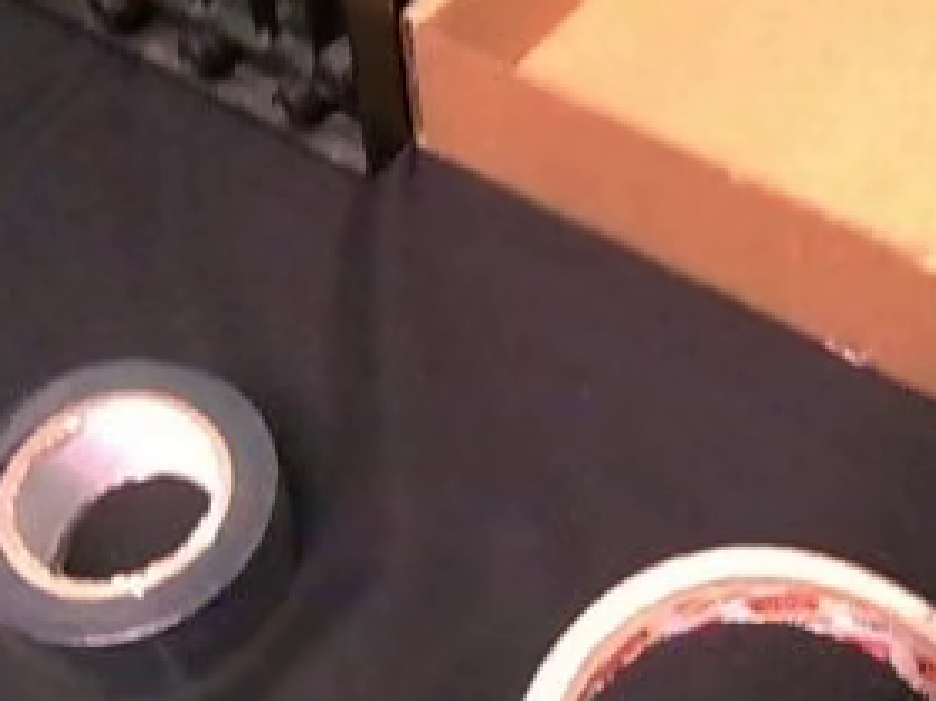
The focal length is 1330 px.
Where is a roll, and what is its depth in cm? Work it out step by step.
Position in the image: (125, 424)
Opposite edges: (1, 626), (256, 413)
Apparent size = √((256 − 1)² + (626 − 413)²) = 332 px
Actual size ≈ 5.7 cm
Depth = focal length × actual size / apparent size = 1330 × 5.7 / 332 = 22.8 cm
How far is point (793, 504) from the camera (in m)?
0.259
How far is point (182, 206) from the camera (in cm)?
31.1
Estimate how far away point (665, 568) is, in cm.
24.5
